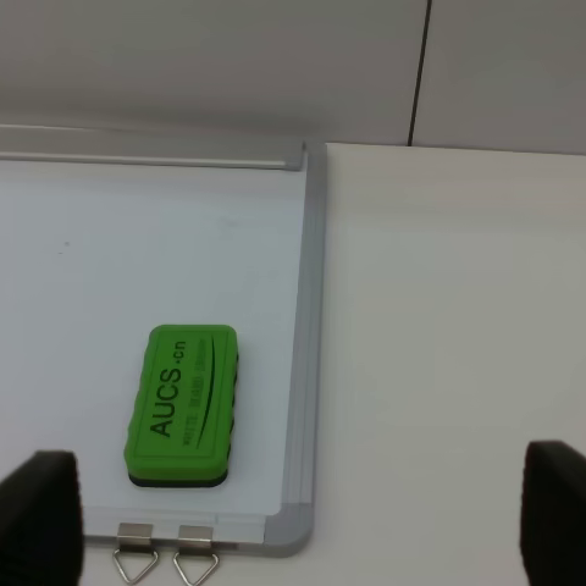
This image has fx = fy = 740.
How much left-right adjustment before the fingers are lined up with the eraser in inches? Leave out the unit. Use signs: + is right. -2
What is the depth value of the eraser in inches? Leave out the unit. 17
